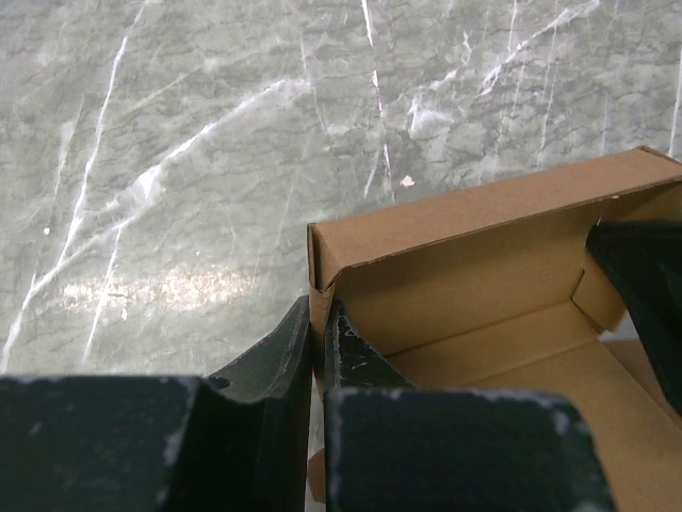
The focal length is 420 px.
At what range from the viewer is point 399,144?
0.683ft

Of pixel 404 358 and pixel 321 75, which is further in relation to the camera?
pixel 321 75

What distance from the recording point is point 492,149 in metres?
0.215

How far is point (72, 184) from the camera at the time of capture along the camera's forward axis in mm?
184

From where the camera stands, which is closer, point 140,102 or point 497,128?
point 140,102

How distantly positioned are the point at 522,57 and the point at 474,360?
0.166 metres

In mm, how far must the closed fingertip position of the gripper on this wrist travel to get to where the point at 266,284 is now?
48

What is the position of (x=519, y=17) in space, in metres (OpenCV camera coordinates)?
(0.101, -0.135, 0.231)

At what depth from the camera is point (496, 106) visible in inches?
8.64

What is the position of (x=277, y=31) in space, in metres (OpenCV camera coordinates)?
(-0.031, -0.115, 0.210)

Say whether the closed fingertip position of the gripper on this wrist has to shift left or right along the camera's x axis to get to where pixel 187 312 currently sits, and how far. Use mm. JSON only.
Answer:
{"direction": "left", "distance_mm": 61}

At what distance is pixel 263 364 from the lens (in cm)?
8.6

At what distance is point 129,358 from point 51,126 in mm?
111

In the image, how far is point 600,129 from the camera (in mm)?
226

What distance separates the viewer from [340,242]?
0.121m

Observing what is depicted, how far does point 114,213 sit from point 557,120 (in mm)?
228

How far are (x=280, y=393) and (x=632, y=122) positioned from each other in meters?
0.256

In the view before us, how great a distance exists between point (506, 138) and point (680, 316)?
0.116 metres

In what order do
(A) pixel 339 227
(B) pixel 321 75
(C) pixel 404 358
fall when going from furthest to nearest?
1. (B) pixel 321 75
2. (C) pixel 404 358
3. (A) pixel 339 227

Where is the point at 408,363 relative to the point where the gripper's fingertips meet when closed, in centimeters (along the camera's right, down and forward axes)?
(3.6, 2.8, 3.5)

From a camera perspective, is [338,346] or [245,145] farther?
[245,145]

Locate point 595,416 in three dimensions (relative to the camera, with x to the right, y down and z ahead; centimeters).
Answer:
(10.7, 6.6, 17.3)

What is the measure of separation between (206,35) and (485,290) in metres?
0.180

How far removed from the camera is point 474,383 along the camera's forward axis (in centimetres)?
18.1

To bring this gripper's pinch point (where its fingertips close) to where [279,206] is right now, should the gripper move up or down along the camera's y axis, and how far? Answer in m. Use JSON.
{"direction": "up", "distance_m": 0.042}

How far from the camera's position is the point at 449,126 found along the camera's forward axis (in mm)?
214

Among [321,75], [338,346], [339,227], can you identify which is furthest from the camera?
[321,75]
